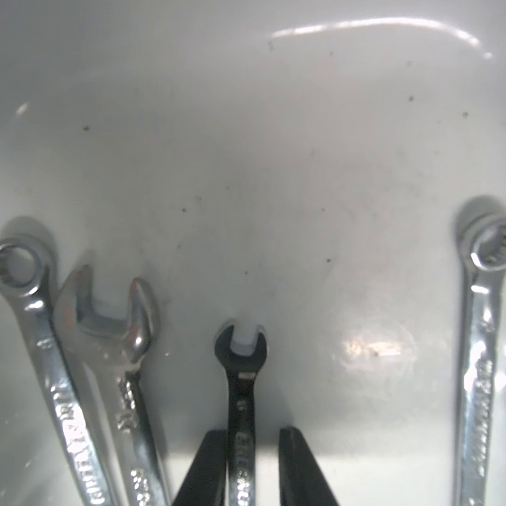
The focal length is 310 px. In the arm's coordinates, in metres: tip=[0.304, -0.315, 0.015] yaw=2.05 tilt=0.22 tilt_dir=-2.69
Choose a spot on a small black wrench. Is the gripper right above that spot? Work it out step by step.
Small black wrench: pixel (243, 392)
Where the gripper would land: (251, 433)
Offset right in the image ~ -0.002 m
Offset up in the image ~ 0.017 m
Image right, in the arm's axes = (cos(yaw), sin(yaw)) = (cos(2.05), sin(2.05)) = (-0.461, 0.887)
Image up, in the arm's axes = (-sin(yaw), cos(yaw)) = (-0.887, -0.461)
Move = offset right * image right + offset up * image up = -0.002 * (-0.461, 0.887) + 0.017 * (-0.887, -0.461) = (-0.014, -0.010) m
Goal = tip + move = (0.304, -0.315) + (-0.014, -0.010) = (0.290, -0.325) m
Length of the move = sqrt((-0.014)**2 + (-0.010)**2) = 0.017 m
Lined up (within 0.02 m)? 0.017 < 0.02, so yes
